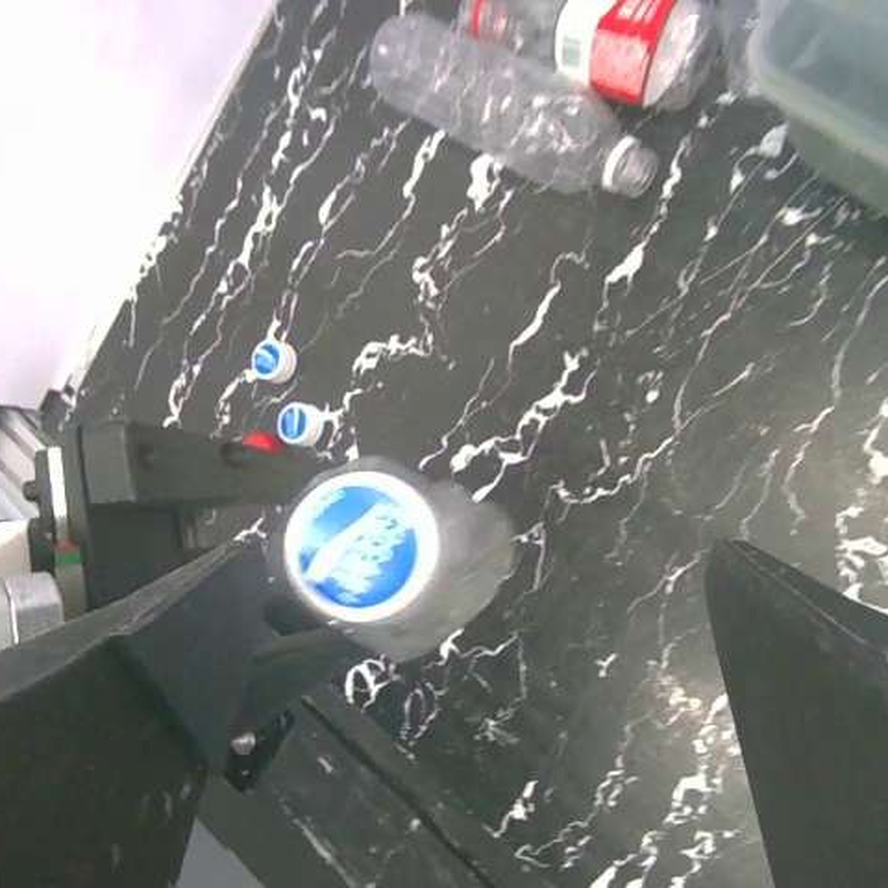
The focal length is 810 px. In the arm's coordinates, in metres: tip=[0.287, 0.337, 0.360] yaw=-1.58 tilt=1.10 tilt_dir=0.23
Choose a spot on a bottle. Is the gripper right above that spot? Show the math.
Bottle: at (502, 102)
Spot straight below the gripper: (740, 574)
Offset right in the picture ≈ -0.113 m
Offset up in the picture ≈ 0.285 m
Picture right, in the arm's axes = (cos(yaw), sin(yaw)) = (cos(-1.58), sin(-1.58)) = (-0.009, -1.000)
Picture up, in the arm's axes = (-sin(yaw), cos(yaw)) = (1.000, -0.009)
Move = offset right × picture right + offset up × picture up = -0.113 × (-0.009, -1.000) + 0.285 × (1.000, -0.009) = (0.286, 0.110) m
Goal = tip + move = (0.287, 0.337) + (0.286, 0.110) = (0.573, 0.447) m
Length of the move = √(0.286² + 0.110²) = 0.306 m
Lined up (within 0.02 m)? 0.306 ≥ 0.02, so no
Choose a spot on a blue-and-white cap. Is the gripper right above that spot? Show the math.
Blue-and-white cap: at (359, 541)
Spot straight below the gripper: (740, 574)
Offset right in the picture ≈ -0.025 m
Offset up in the picture ≈ 0.003 m
Picture right, in the arm's axes = (cos(yaw), sin(yaw)) = (cos(-1.58), sin(-1.58)) = (-0.009, -1.000)
Picture up, in the arm's axes = (-sin(yaw), cos(yaw)) = (1.000, -0.009)
Move = offset right × picture right + offset up × picture up = -0.025 × (-0.009, -1.000) + 0.003 × (1.000, -0.009) = (0.003, 0.025) m
Goal = tip + move = (0.287, 0.337) + (0.003, 0.025) = (0.290, 0.362) m
Length of the move = √(0.003² + 0.025²) = 0.025 m
Lined up (within 0.02 m)? 0.025 ≥ 0.02, so no
